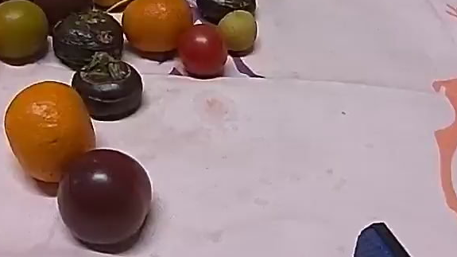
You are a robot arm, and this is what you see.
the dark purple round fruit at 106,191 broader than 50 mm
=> No.
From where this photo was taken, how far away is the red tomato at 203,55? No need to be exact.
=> About 277 mm.
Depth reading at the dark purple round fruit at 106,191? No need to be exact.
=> About 182 mm.
